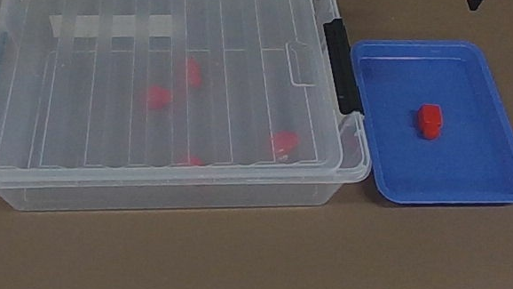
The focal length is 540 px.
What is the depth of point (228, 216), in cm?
90.1
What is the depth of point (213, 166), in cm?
75.4
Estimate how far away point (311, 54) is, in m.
0.873
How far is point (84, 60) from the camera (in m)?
0.859
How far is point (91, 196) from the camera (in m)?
0.914
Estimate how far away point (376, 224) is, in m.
0.899
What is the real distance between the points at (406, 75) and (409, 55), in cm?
4.1
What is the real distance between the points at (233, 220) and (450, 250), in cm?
35.0
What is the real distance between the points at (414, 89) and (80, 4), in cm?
64.5
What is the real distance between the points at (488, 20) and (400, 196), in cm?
48.8
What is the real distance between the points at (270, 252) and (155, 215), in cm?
19.5
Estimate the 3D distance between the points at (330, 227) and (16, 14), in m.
0.630
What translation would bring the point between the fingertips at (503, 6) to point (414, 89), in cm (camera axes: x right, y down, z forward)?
-1.1, 12.7, 29.1
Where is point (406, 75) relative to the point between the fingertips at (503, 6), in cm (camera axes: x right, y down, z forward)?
-1.8, 10.0, 31.3
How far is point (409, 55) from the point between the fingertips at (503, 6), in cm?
33.0
